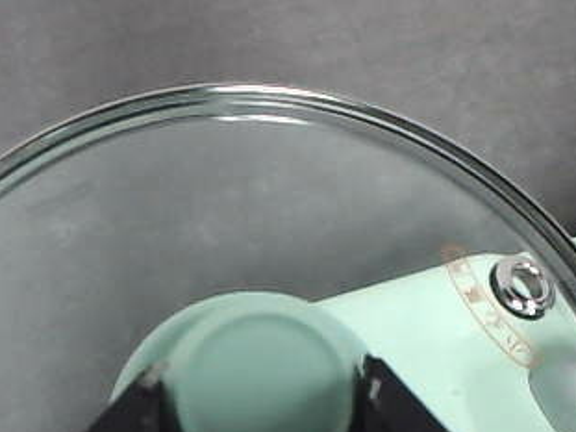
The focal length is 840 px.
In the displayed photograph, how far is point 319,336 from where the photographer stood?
11.8cm

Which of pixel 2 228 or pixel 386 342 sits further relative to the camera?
pixel 386 342

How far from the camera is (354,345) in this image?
0.123 meters

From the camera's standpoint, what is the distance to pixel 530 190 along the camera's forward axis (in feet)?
1.649

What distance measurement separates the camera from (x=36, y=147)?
17.1 centimetres

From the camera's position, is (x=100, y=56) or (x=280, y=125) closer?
(x=280, y=125)

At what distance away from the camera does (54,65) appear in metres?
0.529

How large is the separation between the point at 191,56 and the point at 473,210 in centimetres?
38.2

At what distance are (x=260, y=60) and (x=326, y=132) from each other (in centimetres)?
36.0

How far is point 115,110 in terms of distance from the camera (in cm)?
17.7

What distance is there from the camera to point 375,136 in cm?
18.7

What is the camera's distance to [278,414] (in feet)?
0.366

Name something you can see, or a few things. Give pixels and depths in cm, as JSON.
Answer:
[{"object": "lid", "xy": [232, 360], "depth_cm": 11.4}]

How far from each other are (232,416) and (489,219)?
90 mm

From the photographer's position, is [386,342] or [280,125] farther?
[386,342]

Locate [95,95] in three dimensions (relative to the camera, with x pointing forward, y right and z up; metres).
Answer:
(0.520, -0.120, 0.075)

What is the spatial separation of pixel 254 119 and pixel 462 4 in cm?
41.2

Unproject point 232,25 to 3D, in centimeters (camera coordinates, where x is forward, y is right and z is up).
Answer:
(54.8, -3.6, 12.6)
